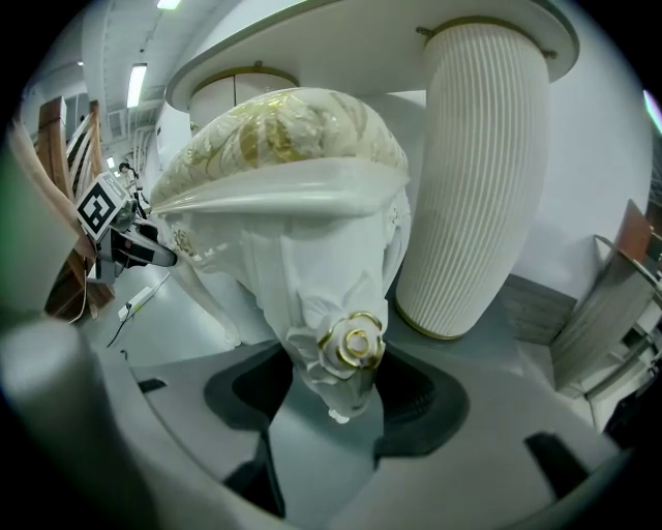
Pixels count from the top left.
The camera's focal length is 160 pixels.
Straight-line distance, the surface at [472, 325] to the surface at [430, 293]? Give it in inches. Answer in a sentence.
The vector from the surface at [472, 325] to the surface at [430, 293] has a length of 7.7 in.

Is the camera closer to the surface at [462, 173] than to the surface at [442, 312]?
Yep.

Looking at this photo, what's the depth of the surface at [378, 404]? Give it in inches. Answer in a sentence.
The surface at [378, 404] is at a depth of 10.5 in.

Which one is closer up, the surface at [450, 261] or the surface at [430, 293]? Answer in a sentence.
Looking at the surface at [450, 261] and the surface at [430, 293], the camera sits closer to the surface at [450, 261].

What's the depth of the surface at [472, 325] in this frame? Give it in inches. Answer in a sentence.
The camera sees the surface at [472, 325] at a depth of 13.8 in.

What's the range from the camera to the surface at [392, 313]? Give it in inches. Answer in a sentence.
In camera coordinates, the surface at [392, 313] has a depth of 18.6 in.

